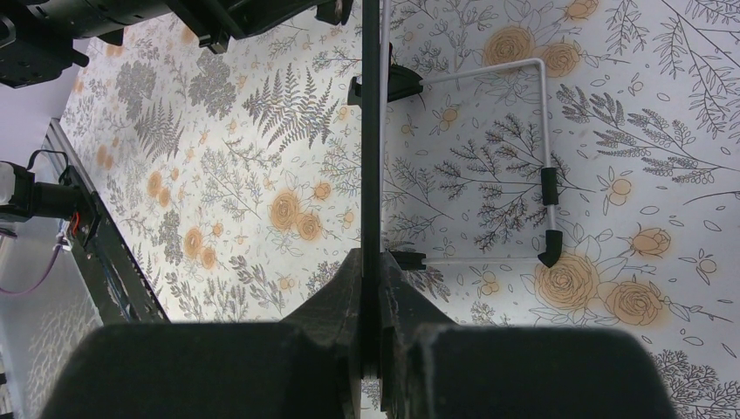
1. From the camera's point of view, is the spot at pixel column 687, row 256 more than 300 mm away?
No.
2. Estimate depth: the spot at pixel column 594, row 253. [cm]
24.6 cm.
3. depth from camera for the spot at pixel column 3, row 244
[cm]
92.2 cm.
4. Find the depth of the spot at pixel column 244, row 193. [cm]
44.7 cm.
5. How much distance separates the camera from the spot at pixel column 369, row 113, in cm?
11.4 cm.
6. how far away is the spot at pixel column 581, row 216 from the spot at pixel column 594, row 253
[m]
0.026 m.
